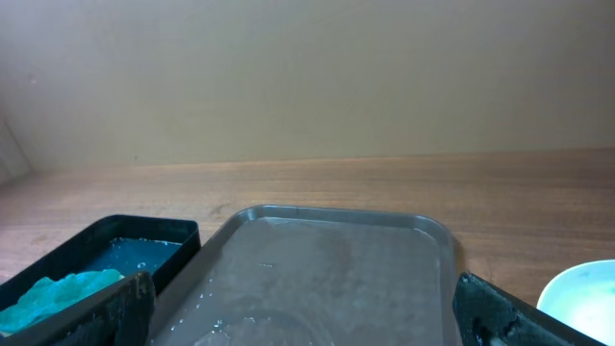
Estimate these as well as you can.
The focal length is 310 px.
- What's the straight-line gap from fingertip to the white plate at column 578, row 297?
A) 25.3 cm B) 6.9 cm C) 3.6 cm D) 13.2 cm
- A)
- Teleop check — nudging the hand 30 cm forward, would it still be short of the tray at column 314, row 277?
A) Yes B) No
- B)
- The green sponge at column 52, row 296 - right of the hand or not?
A) Yes B) No
- B)
- Sideways, where's the tray at column 314, row 277 compared to the fingertips?
- 1.0 cm to the right.
